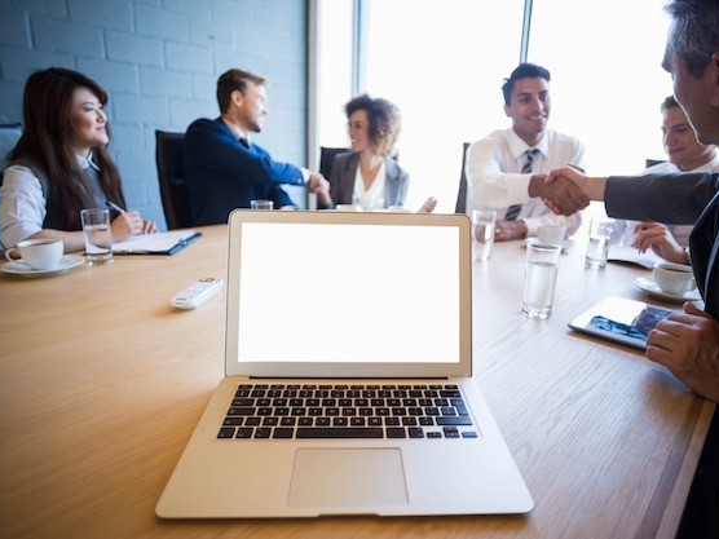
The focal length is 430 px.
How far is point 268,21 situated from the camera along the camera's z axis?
334 cm

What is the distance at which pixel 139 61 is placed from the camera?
8.53 feet

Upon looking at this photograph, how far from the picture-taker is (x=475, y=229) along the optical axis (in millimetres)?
1294

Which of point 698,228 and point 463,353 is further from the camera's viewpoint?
point 698,228

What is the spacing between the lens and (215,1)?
2956mm

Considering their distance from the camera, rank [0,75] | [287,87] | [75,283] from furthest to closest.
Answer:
[287,87]
[0,75]
[75,283]

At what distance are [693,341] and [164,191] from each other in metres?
2.05

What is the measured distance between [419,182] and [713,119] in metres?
3.03

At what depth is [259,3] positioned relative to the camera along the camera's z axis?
3249mm

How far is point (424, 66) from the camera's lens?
3.55m

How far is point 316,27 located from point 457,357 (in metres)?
3.68

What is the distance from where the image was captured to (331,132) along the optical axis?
13.0 ft

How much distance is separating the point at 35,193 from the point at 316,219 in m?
1.45

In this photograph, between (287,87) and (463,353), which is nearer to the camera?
(463,353)

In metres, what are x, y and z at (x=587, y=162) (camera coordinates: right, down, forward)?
(1.36, -0.64, 2.55)

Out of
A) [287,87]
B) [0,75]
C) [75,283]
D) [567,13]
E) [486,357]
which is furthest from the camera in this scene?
[287,87]

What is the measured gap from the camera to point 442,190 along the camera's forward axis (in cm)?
379

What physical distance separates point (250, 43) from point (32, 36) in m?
1.42

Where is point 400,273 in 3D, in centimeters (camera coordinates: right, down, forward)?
(6, 1, 63)

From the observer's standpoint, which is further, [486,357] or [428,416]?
[486,357]

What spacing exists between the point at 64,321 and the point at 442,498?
31.1 inches

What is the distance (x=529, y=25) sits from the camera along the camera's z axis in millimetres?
2965

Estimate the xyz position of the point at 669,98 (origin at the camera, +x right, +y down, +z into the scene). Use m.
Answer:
(1.33, -0.73, 1.82)
